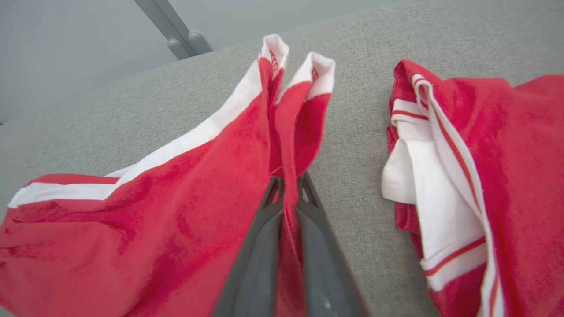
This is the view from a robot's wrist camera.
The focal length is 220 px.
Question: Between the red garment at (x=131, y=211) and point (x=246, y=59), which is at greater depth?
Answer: point (x=246, y=59)

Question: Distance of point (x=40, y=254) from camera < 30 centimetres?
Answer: yep

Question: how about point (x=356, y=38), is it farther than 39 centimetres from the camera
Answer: nope

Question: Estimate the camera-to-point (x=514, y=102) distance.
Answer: approx. 13.4 centimetres

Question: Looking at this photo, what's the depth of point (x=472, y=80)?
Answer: approx. 15.4 centimetres

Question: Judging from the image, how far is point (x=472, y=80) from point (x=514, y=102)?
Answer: approx. 3.2 centimetres

